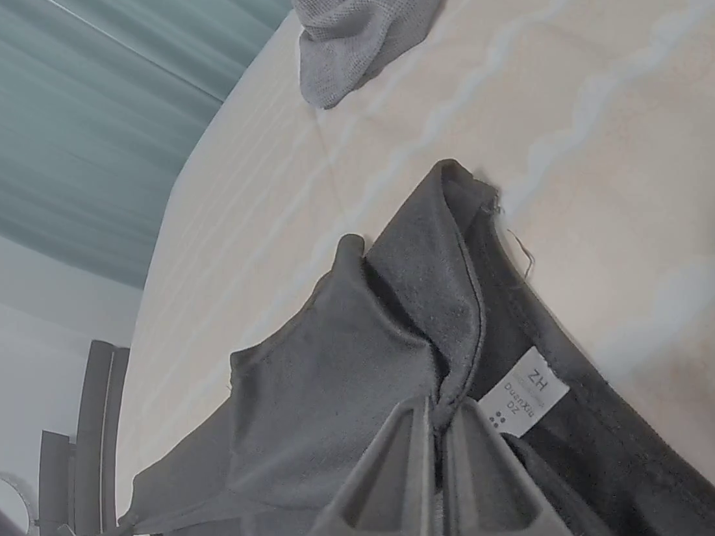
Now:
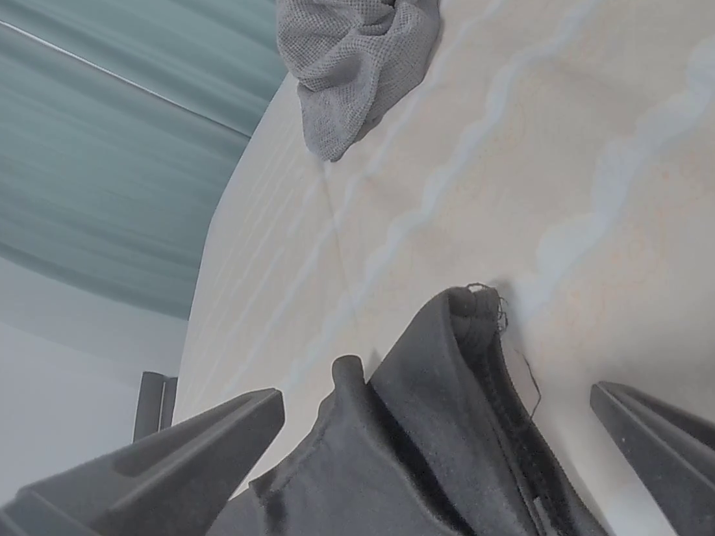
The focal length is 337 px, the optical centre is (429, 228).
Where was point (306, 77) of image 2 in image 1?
[315, 25]
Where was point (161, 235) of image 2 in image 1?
[122, 198]
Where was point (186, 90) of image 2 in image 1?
[164, 49]
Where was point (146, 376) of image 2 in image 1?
[95, 345]
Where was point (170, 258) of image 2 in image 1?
[129, 223]
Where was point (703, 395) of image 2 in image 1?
[663, 244]
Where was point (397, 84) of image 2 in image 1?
[402, 39]
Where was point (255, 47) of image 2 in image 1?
[240, 13]
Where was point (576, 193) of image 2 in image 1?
[560, 114]
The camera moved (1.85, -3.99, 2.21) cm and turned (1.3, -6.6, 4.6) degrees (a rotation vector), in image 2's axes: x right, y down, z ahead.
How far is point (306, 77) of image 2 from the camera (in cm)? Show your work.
In image 1: (315, 25)
Lens distortion: too large to triangulate
Depth ≈ 24.8 cm
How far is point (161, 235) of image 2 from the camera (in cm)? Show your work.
In image 1: (122, 198)
Lens distortion: too large to triangulate
Depth ≈ 159.9 cm
